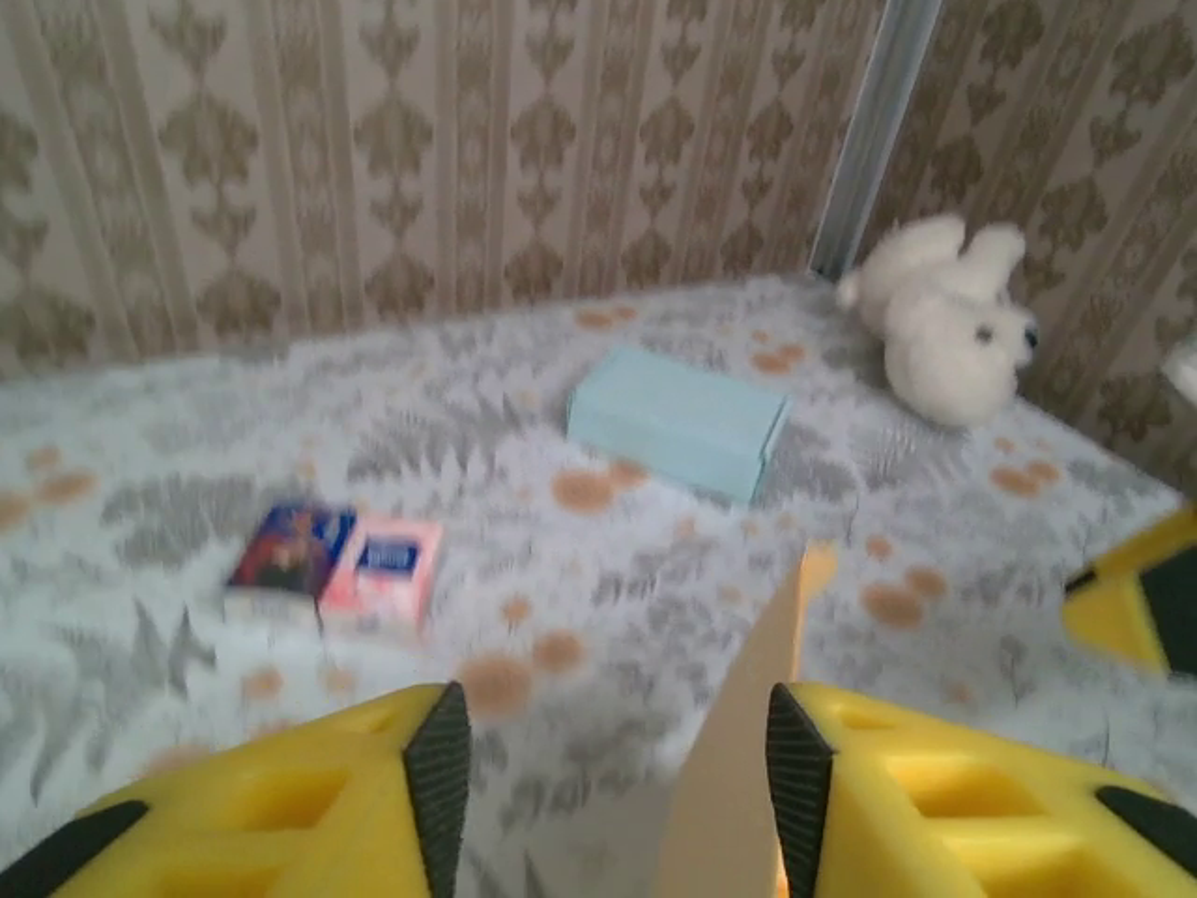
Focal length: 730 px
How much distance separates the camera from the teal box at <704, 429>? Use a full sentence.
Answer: Seen from the camera, the teal box at <704, 429> lies at a depth of 530 millimetres.
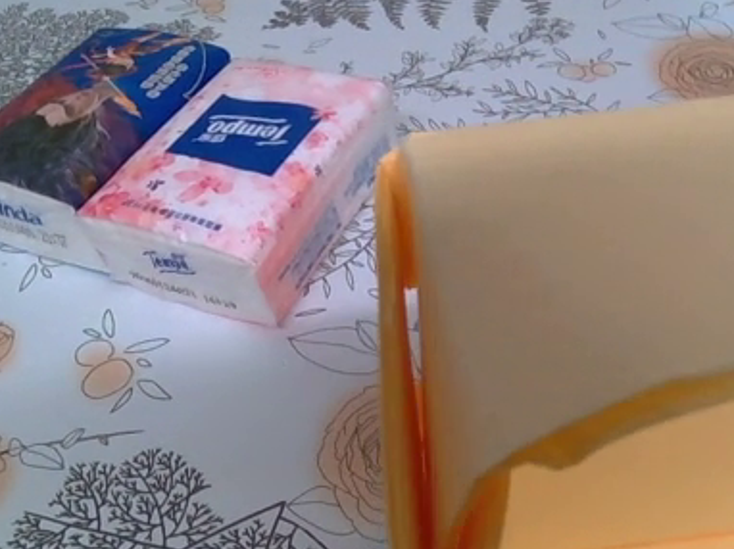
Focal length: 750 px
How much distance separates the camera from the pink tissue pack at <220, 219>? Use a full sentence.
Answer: Seen from the camera, the pink tissue pack at <220, 219> lies at a depth of 173 millimetres.
